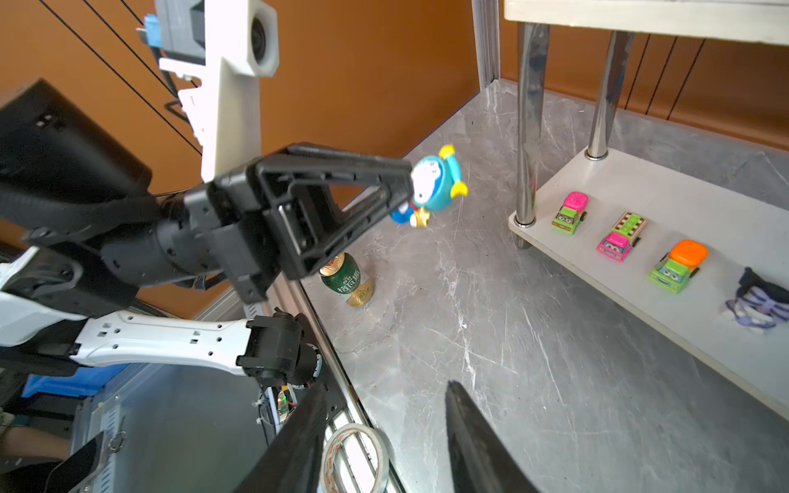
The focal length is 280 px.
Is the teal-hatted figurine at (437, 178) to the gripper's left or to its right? Right, judging by the image.
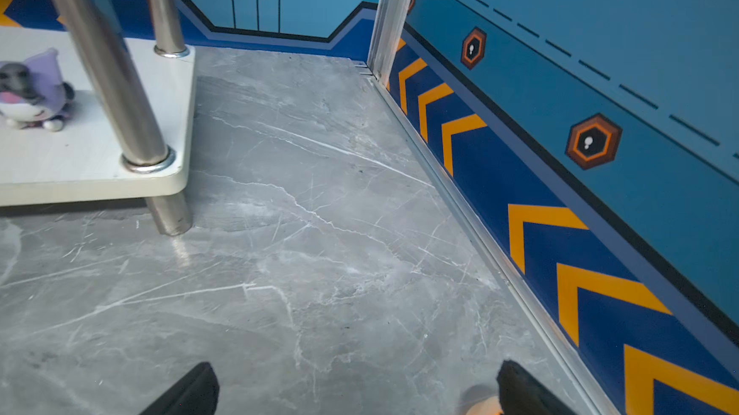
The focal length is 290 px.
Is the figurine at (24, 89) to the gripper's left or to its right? Left, judging by the image.
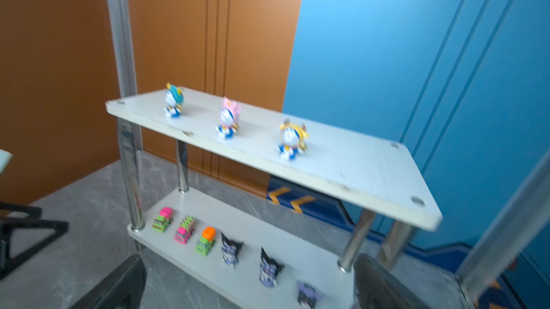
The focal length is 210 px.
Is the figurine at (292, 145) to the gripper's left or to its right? Right, judging by the image.
